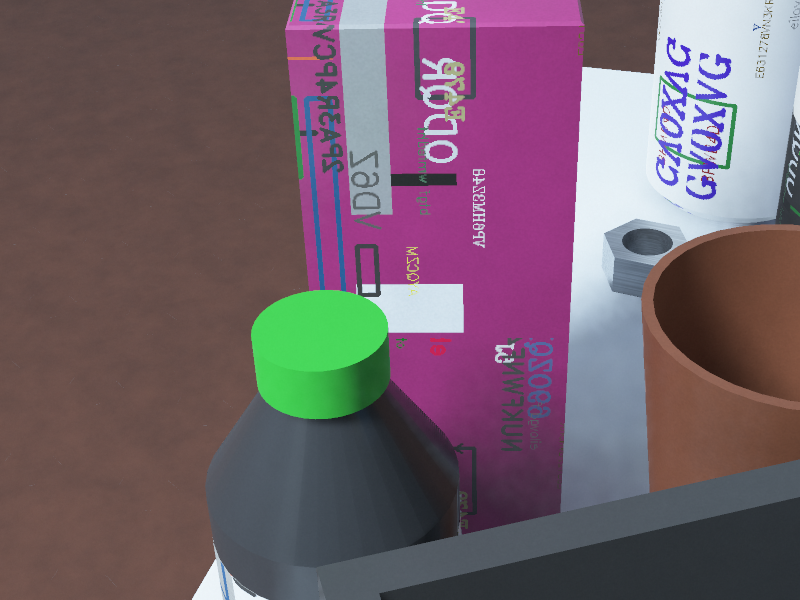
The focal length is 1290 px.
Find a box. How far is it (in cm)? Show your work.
Position in the image: (452, 214)
Opposite edges: (307, 267), (571, 267)
Apparent span = 571 − 307 = 264 px
Real span ≈ 6.8 cm
Depth = focal length × real span ÷ apparent span = 1290 × 6.8 ÷ 264 = 33.2 cm
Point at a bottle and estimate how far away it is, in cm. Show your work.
Position in the image: (324, 454)
Opposite edges: (211, 461), (436, 426)
Apparent span = √((436 − 211)² + (461 − 426)²) = 228 px
Real span ≈ 5.4 cm
Depth = focal length × real span ÷ apparent span = 1290 × 5.4 ÷ 228 = 30.6 cm
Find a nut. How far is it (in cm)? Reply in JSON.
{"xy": [636, 253], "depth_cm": 54.7}
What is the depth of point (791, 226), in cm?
35.7
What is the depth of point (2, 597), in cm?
139.3
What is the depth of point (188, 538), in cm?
145.5
